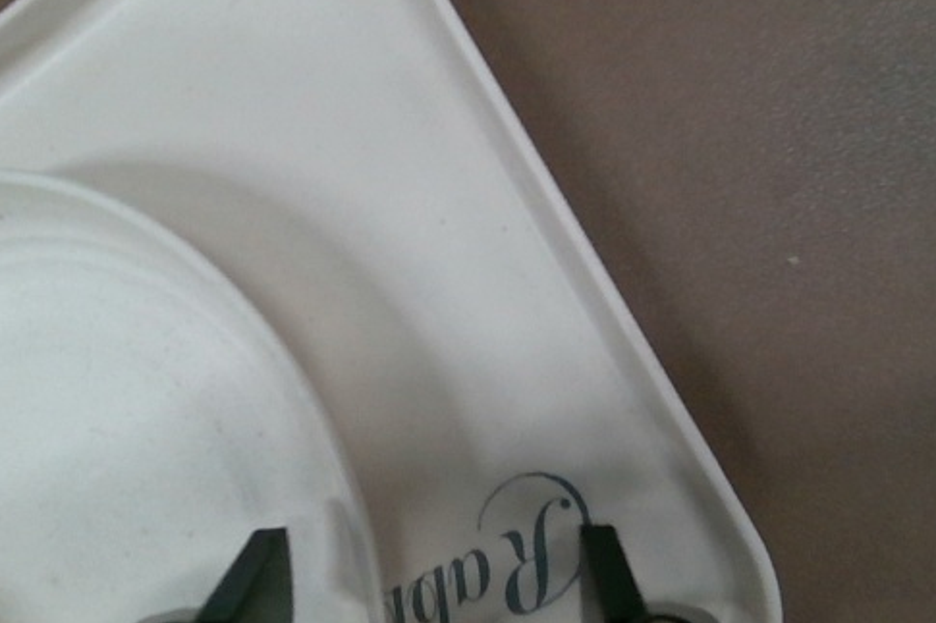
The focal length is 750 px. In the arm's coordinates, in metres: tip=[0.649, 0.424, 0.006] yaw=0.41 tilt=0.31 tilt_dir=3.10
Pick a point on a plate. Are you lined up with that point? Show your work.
Plate: pixel (85, 417)
Going straight down, the gripper lands at: (434, 558)
Gap right in the image ≈ -0.085 m
Gap up in the image ≈ 0.029 m
Image right, in the arm's axes = (cos(yaw), sin(yaw)) = (cos(0.41), sin(0.41)) = (0.917, 0.399)
Image up, in the arm's axes = (-sin(yaw), cos(yaw)) = (-0.399, 0.917)
Move = gap right × image right + gap up × image up = -0.085 × (0.917, 0.399) + 0.029 × (-0.399, 0.917) = (-0.090, -0.007) m
Goal = tip + move = (0.649, 0.424) + (-0.090, -0.007) = (0.559, 0.417) m
Distance to move = √((-0.090)² + (-0.007)²) = 0.090 m
Lined up (within 0.02 m)? 0.090 ≥ 0.02, so no
